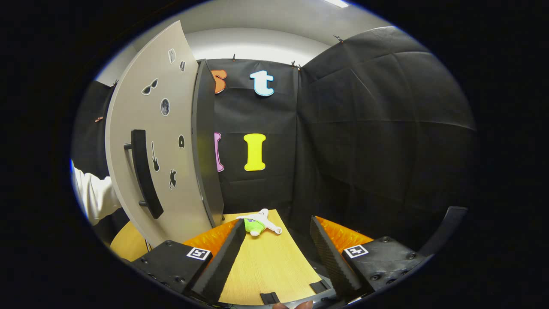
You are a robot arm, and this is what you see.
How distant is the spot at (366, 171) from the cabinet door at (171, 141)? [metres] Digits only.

0.683

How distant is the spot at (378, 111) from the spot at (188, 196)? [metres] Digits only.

0.723

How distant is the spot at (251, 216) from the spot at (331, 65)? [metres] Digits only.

1.044

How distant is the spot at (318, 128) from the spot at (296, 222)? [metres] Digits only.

0.899

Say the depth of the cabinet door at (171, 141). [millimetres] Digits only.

253

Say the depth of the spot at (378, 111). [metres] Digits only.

0.393

